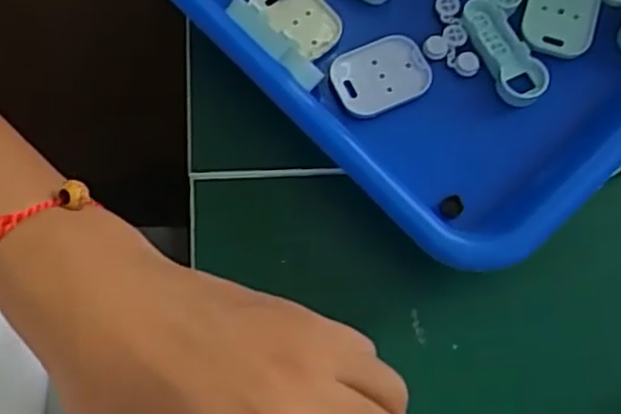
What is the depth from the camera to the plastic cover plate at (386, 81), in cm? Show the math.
Opposite edges: (337, 94), (424, 57)
Actual size across the line of sight: about 4.0 cm
Apparent size = sqrt((424 - 337)^2 + (94 - 57)^2) = 95 px
Focal length: about 720 px
Distance from the camera = focal length * actual size / apparent size = 720 * 4.0 / 95 = 30.3 cm
